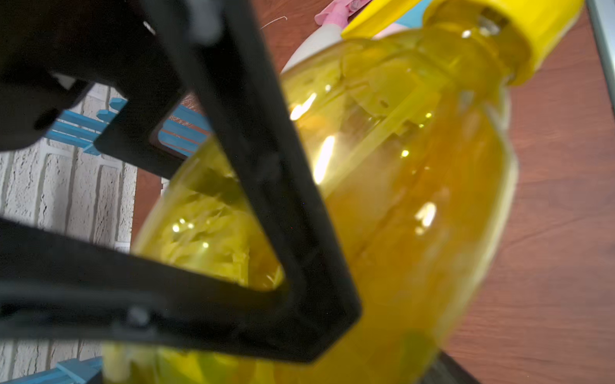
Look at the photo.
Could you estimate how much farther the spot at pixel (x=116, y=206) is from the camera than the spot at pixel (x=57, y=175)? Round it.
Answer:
3 inches
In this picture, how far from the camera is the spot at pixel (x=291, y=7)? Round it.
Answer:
15 inches
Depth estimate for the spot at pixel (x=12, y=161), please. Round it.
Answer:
16 inches
